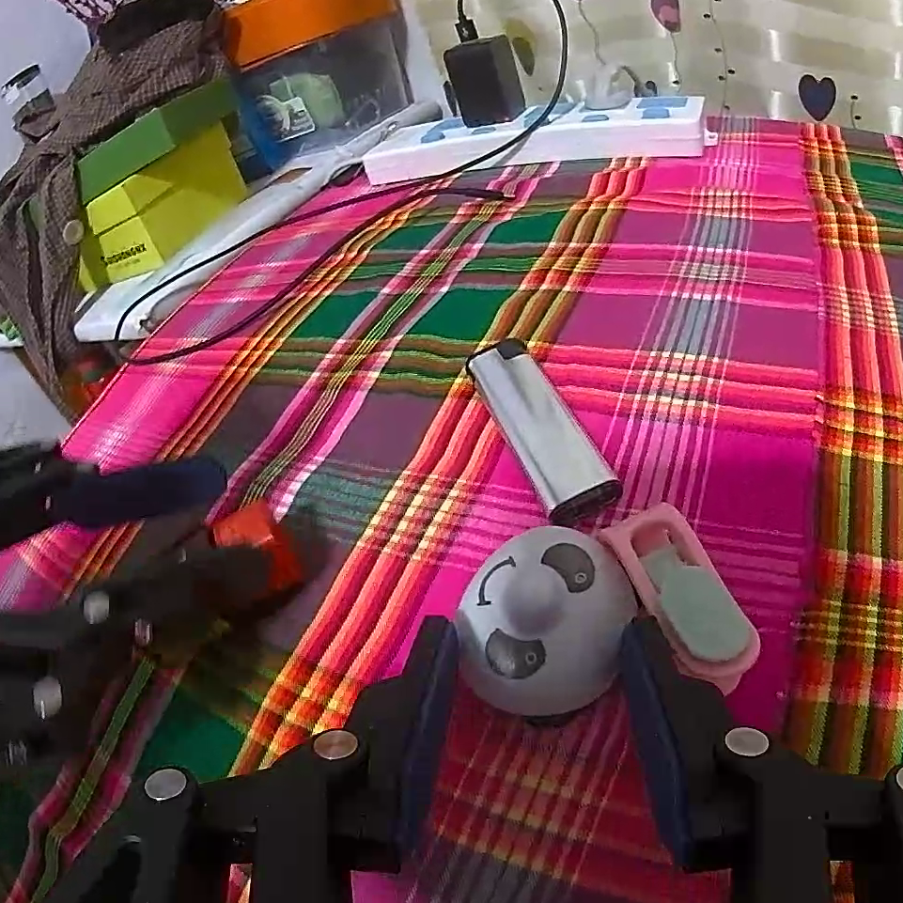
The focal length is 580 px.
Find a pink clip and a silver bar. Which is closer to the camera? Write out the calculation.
Pink clip: pixel (684, 600), depth ≈ 11.9 cm
Silver bar: pixel (543, 436), depth ≈ 17.3 cm
Compare the depths: 11.9 < 17.3
Closer: pink clip
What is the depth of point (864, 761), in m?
0.103
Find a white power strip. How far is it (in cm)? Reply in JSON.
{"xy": [546, 138], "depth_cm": 33.7}
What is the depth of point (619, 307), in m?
0.220
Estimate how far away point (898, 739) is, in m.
0.103
